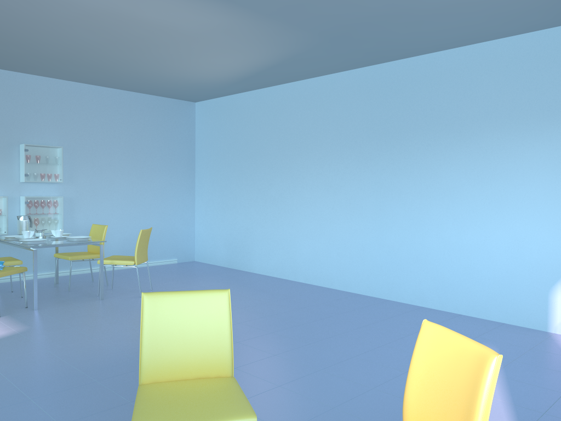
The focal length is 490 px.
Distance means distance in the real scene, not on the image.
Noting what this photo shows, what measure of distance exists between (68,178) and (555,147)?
548 cm

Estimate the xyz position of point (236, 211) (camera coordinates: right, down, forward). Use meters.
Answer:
(-0.63, 0.02, 6.90)

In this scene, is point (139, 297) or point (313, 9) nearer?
point (313, 9)

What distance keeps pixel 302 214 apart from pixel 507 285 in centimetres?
253

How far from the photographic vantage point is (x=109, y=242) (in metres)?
6.69

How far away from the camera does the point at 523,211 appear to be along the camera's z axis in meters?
4.07

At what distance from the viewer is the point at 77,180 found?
6.35 m

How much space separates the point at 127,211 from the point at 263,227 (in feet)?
6.51

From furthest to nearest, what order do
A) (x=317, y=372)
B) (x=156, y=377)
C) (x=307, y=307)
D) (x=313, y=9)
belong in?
(x=307, y=307), (x=313, y=9), (x=317, y=372), (x=156, y=377)

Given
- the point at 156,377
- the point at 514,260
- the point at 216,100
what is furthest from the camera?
the point at 216,100

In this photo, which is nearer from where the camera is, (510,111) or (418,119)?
(510,111)

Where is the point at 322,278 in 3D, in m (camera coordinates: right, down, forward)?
(0.49, 0.79, 5.69)

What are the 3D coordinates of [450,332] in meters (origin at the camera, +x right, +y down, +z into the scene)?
(0.49, 0.35, 1.39)

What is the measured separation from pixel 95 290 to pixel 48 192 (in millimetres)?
1588

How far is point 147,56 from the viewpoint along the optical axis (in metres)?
5.06

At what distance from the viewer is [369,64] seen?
5.29 metres

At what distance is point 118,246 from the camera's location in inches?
267

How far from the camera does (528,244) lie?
4.02 m

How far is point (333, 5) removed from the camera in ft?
12.0

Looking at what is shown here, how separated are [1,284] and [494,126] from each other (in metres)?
5.55

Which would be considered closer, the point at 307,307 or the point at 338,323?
the point at 338,323

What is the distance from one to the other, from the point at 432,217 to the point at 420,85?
136cm

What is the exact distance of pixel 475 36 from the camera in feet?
14.2
